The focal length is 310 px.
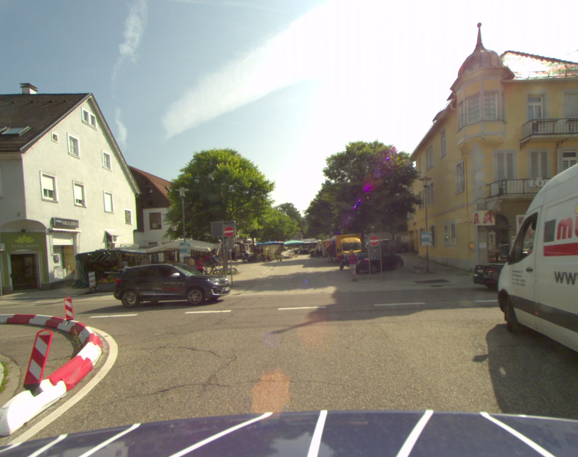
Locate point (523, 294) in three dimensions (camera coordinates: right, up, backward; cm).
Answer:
(375, -104, -450)

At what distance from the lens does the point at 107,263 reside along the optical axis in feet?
79.5

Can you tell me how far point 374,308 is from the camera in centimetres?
877

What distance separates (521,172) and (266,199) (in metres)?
16.8

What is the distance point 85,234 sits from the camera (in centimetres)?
2298

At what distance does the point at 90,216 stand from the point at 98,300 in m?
9.95

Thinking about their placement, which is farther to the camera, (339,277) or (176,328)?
(339,277)

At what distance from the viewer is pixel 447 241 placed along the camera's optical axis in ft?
69.6

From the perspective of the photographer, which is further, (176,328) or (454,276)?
(454,276)

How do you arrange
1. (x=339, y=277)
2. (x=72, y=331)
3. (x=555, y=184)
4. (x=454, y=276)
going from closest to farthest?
(x=555, y=184) < (x=72, y=331) < (x=454, y=276) < (x=339, y=277)

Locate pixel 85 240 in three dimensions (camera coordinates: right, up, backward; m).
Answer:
(-13.58, -0.93, -22.95)

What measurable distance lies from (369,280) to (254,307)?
318 inches

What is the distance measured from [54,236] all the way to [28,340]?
14339 millimetres

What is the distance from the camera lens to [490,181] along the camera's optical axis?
16.2 metres

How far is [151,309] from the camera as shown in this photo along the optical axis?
1224 cm

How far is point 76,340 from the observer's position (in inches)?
293

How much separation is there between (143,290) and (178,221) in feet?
40.9

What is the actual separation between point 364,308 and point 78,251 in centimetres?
2066

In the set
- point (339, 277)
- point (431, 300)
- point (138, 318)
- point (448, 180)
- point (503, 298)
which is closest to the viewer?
point (503, 298)

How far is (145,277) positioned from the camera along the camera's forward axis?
41.7 feet

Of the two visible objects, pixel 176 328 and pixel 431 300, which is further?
pixel 431 300

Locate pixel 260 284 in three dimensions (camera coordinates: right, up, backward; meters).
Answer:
(-1.55, -3.42, -18.91)

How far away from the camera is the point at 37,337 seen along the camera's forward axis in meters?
8.72
